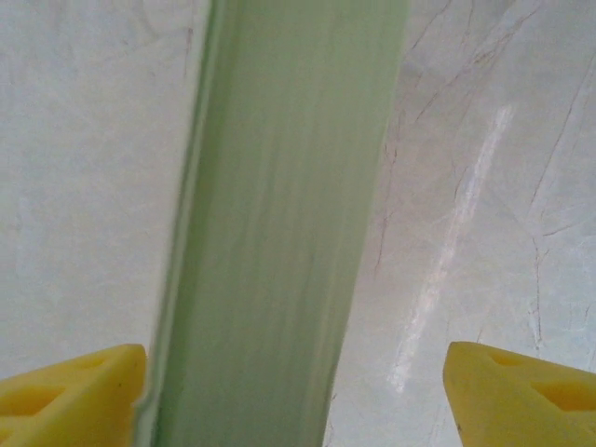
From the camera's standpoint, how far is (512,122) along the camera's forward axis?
0.579 ft

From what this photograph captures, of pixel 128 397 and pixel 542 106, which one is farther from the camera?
pixel 542 106

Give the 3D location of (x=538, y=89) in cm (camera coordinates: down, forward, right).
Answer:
(-6.5, 17.5, 11.9)

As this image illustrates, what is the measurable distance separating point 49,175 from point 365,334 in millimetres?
175

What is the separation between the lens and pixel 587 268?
18.3 cm

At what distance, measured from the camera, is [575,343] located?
0.186 meters

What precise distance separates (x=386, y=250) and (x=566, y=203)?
0.304 feet

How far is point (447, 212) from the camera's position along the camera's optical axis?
180mm

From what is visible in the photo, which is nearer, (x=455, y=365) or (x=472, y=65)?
(x=455, y=365)

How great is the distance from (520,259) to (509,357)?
12.3cm

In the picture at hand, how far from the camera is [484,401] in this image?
0.248 ft

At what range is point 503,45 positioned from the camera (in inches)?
6.83

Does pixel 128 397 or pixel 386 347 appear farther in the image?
pixel 386 347

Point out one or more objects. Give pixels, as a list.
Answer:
- paper box (280, 233)

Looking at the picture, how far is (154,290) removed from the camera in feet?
0.598

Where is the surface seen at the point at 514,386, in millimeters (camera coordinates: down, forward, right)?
(30, 67, 41)

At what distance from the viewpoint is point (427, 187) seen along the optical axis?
17.9 cm

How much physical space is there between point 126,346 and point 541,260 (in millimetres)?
191
